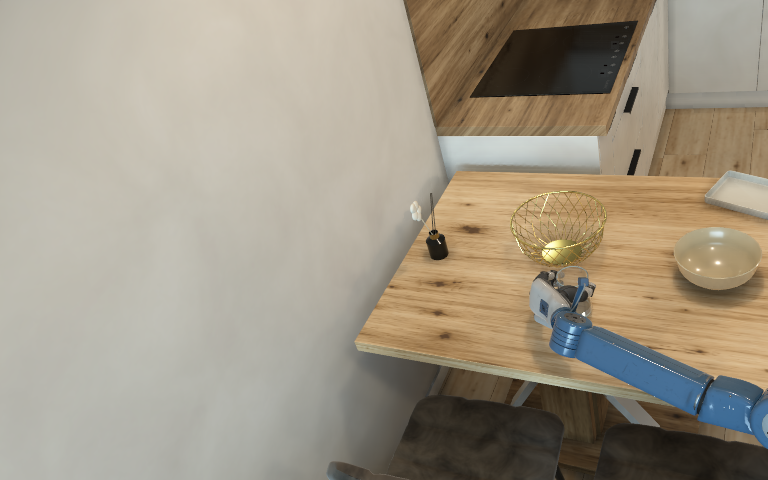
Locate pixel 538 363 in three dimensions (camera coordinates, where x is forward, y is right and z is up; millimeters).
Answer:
(1661, 384, -307)

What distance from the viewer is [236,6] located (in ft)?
4.919

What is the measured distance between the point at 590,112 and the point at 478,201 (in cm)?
47.9

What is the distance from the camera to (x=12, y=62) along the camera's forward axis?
1.063 metres

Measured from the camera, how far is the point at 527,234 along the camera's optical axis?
2059 mm

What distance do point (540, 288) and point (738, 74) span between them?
2586 millimetres

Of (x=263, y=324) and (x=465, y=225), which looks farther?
(x=465, y=225)

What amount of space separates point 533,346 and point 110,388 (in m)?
1.001

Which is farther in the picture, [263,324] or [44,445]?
[263,324]

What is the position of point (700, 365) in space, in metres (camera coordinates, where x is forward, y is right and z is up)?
(1.535, 0.726, -0.288)

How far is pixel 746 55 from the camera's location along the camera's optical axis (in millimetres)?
3423

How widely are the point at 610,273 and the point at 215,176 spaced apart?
3.552 feet

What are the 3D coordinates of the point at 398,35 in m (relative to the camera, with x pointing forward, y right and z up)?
(2.166, 0.047, 0.662)

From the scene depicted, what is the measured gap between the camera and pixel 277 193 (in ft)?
5.503

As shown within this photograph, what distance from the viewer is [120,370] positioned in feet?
4.241

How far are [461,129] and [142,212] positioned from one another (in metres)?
1.376

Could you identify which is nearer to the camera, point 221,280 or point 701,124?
point 221,280

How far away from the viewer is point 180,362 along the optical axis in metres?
1.429

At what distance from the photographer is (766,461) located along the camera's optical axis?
1613mm

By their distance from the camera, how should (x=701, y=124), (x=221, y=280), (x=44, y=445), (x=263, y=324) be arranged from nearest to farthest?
(x=44, y=445)
(x=221, y=280)
(x=263, y=324)
(x=701, y=124)

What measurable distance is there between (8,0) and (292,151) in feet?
2.530

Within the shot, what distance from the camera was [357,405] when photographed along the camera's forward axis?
2.109 metres

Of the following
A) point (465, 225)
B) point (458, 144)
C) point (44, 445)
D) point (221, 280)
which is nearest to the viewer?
point (44, 445)
